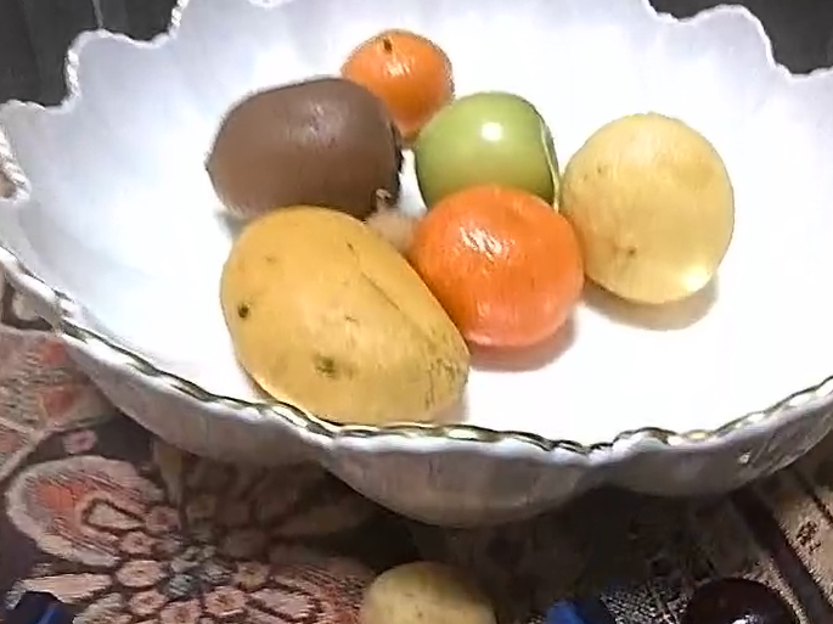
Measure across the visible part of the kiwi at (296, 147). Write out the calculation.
True size ≈ 5.7 cm
Edges: (211, 148), (401, 146)
Size in pixels = √((401 - 211)² + (148 - 146)²) = 190 px
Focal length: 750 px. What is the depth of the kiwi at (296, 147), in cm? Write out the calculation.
Depth = focal length × true size / size in pixels = 750 × 5.7 / 190 = 22.5 cm
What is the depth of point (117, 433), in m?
0.20
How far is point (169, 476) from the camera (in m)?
0.19
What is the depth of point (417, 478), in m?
0.11
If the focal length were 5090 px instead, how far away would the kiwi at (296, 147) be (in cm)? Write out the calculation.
Depth = focal length × true size / size in pixels = 5090 × 5.7 / 190 = 152.7 cm
